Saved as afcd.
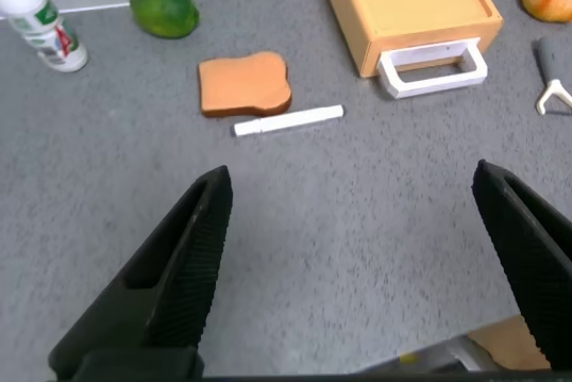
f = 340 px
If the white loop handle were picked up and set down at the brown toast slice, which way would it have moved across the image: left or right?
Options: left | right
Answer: left
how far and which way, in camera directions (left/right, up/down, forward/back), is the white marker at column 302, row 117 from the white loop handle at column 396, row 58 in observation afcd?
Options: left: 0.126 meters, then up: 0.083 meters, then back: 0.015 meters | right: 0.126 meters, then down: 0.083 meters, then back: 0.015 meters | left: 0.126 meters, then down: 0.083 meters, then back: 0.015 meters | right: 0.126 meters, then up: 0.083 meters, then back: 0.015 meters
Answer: left: 0.126 meters, then down: 0.083 meters, then back: 0.015 meters
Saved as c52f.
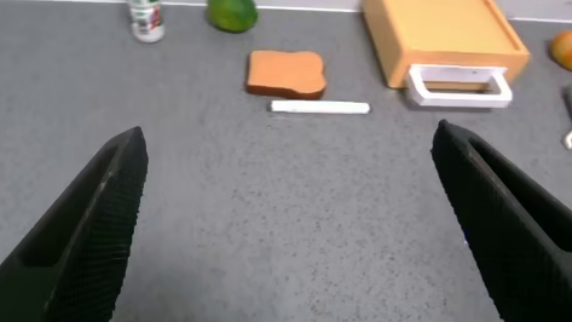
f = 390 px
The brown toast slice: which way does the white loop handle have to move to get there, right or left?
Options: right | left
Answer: left
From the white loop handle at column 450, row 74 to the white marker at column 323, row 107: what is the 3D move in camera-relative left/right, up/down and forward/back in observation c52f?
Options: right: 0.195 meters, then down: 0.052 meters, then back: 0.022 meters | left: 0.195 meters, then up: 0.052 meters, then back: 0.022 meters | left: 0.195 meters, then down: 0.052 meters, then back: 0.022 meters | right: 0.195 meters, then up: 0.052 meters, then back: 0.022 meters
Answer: left: 0.195 meters, then down: 0.052 meters, then back: 0.022 meters
